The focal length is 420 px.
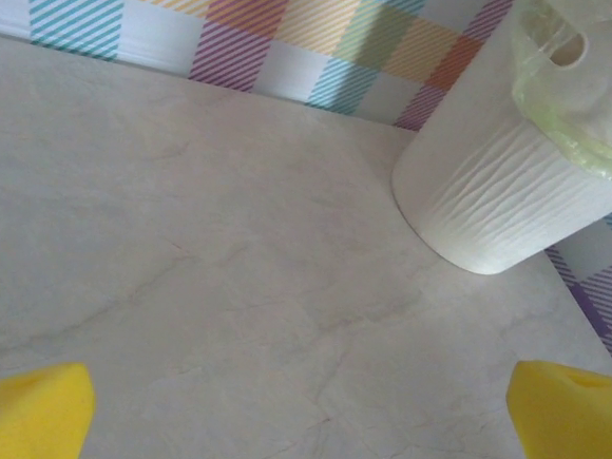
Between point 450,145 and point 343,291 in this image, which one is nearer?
point 343,291

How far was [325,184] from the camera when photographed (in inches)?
20.61

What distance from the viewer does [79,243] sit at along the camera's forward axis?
0.335m

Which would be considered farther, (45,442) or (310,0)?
(310,0)

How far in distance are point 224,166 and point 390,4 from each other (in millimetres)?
300

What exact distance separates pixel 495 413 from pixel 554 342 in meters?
0.177

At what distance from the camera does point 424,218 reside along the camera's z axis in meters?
0.524

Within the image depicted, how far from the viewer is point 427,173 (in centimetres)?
50.8

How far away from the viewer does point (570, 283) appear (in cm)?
70.7

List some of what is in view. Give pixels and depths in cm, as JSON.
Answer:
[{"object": "bin", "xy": [493, 195], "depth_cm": 45.3}]

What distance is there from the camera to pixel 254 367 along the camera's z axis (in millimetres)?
342

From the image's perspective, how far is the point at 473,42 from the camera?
609 millimetres

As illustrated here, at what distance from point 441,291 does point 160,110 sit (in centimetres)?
39.3

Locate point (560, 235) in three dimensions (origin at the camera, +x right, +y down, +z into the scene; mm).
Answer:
(296, 7, 484)

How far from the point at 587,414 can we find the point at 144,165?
41.3 centimetres

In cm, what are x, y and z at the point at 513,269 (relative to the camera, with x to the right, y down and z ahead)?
(29.9, 5.8, 60.1)

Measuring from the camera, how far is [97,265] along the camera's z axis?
0.332 meters

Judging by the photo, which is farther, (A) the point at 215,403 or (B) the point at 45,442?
(A) the point at 215,403
